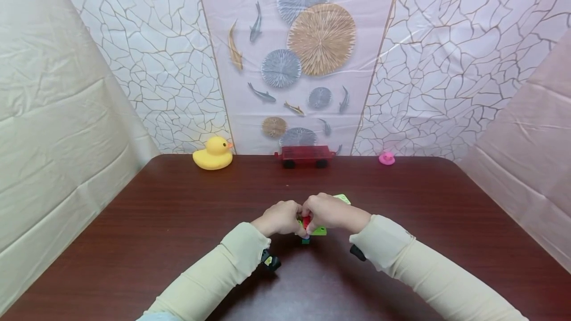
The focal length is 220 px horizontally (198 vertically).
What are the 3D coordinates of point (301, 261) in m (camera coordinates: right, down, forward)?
(0.041, 0.226, 0.431)

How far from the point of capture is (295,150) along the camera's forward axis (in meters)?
0.700

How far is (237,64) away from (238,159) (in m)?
0.328

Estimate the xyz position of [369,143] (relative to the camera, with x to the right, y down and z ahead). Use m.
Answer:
(0.287, -0.061, 0.698)

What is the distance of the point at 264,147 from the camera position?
28.30 inches

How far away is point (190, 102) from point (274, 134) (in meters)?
0.265

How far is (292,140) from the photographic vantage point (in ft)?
2.276

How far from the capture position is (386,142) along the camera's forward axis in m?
0.686

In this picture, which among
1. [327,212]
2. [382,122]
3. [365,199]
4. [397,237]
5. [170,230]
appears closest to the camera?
[397,237]

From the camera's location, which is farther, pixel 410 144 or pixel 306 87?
pixel 410 144

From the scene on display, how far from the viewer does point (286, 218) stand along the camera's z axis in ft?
1.250

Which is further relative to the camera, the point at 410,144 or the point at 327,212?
the point at 410,144

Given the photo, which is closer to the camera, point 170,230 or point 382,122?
point 170,230

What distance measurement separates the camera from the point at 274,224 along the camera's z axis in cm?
36.6

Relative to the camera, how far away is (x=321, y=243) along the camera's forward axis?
1.520ft

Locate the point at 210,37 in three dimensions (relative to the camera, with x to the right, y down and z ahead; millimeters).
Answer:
(-165, -317, 503)

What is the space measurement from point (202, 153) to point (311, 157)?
0.340 m

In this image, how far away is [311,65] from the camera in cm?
52.4

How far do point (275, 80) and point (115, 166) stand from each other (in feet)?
1.648

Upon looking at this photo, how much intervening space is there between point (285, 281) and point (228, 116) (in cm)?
49.8

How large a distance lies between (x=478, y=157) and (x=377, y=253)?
0.526m

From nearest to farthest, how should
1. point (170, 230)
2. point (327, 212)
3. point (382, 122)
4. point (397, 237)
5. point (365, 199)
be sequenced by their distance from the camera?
point (397, 237), point (327, 212), point (170, 230), point (365, 199), point (382, 122)

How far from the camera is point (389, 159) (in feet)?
2.183
